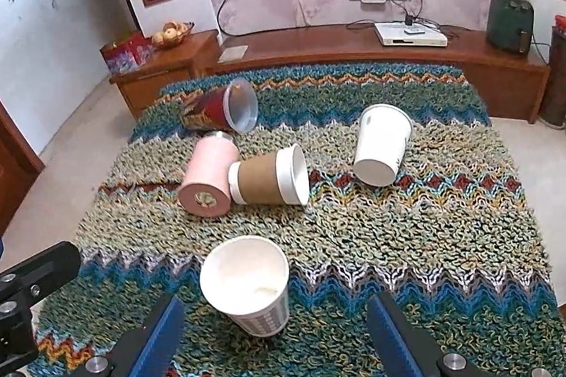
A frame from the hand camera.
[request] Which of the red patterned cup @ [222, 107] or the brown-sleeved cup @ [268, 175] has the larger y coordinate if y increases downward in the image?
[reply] the brown-sleeved cup
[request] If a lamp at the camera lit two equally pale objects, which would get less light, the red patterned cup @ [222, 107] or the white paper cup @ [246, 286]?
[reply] the red patterned cup
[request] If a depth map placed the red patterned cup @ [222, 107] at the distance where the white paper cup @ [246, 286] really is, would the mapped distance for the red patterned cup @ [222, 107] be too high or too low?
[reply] too low
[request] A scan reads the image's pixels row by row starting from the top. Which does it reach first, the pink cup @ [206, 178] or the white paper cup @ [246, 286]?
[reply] the pink cup
